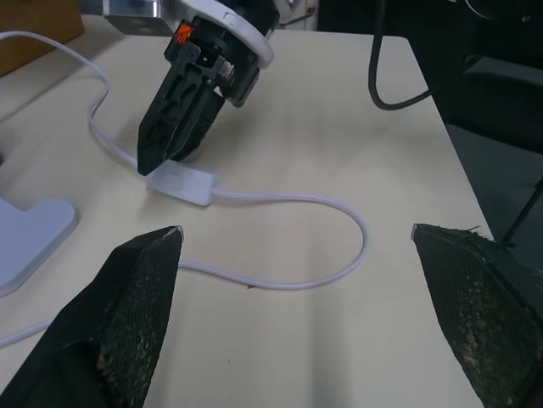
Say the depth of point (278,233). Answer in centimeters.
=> approximately 23.0 cm
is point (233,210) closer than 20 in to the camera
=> yes
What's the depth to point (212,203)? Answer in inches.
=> approximately 9.8 in
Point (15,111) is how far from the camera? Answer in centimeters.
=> approximately 33.8 cm
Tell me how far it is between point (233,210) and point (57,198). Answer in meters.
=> approximately 0.125 m
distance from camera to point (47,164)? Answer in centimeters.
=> approximately 27.9 cm
